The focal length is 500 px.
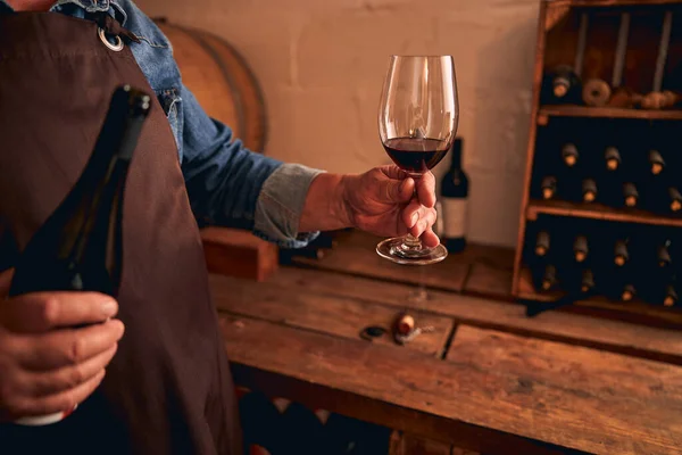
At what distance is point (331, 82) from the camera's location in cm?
190

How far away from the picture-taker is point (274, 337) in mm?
1225

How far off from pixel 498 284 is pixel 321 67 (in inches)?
40.5

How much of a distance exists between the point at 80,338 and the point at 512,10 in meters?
1.60

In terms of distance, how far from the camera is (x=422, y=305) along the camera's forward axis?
4.58ft

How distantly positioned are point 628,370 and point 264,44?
1643 mm

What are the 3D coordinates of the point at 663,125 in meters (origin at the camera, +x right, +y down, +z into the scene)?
(0.92, -0.29, 1.43)

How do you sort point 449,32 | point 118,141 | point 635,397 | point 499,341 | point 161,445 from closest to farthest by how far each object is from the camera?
point 118,141, point 161,445, point 635,397, point 499,341, point 449,32

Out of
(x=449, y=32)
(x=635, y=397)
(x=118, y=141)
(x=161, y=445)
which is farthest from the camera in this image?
(x=449, y=32)

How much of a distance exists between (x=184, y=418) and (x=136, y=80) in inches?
20.1

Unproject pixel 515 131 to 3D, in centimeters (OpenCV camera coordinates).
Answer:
(59, -33, 170)

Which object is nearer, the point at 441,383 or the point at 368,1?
the point at 441,383

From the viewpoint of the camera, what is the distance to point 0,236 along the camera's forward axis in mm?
595

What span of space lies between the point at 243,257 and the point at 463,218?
0.73m

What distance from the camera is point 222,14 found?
2.01 meters

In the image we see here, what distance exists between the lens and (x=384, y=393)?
3.35 feet

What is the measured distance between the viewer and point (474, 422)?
94 centimetres

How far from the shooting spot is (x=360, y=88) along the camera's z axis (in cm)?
186

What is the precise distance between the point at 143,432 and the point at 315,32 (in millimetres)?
1548

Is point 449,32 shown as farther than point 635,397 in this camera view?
Yes

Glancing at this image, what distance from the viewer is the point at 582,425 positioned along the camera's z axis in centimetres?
93

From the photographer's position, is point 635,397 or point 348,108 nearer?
point 635,397

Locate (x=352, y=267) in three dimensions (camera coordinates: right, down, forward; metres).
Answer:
(0.04, 0.13, 1.62)
